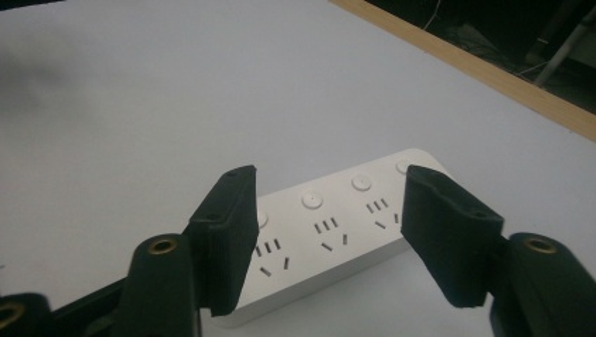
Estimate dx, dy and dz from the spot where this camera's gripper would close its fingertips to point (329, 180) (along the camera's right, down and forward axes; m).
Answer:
(0.016, 0.003, 0.120)

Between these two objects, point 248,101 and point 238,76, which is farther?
point 238,76

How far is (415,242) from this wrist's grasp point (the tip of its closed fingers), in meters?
0.04

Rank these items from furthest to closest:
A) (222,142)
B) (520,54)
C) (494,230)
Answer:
(520,54) > (222,142) > (494,230)

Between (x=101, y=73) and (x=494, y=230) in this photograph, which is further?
(x=101, y=73)

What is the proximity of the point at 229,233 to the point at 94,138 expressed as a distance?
0.28m

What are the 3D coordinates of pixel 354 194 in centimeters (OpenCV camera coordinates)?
(4.2, 1.9, 22.5)

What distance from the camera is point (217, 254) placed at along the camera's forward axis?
0.07 metres

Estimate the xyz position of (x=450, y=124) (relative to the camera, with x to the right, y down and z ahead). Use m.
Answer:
(0.169, -0.049, 0.337)

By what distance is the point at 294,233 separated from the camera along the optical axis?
0.20 m

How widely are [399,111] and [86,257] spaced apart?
0.32 meters

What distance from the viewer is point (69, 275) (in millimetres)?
204

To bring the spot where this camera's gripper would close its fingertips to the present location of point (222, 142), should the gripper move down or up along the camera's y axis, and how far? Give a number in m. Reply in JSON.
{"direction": "up", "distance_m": 0.031}

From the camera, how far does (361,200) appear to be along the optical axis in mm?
223

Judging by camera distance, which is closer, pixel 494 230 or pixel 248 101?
pixel 494 230

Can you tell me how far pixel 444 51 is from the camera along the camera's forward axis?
0.47 m

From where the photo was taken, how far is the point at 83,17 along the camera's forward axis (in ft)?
1.41

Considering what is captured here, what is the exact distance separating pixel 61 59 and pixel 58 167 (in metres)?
0.18

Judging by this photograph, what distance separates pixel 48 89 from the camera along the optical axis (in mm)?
324

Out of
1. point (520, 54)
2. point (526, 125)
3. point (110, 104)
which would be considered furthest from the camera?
point (520, 54)

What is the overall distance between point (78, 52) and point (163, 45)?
10.0 centimetres

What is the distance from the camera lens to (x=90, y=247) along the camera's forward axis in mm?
217

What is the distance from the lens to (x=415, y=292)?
0.702 feet

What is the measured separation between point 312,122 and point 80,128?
8.90 inches

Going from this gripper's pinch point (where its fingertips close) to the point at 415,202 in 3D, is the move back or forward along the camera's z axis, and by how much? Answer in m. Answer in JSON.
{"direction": "back", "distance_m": 0.019}

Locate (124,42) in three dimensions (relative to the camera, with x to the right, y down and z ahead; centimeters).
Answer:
(-22.5, -16.3, 39.5)

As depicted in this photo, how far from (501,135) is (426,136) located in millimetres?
86
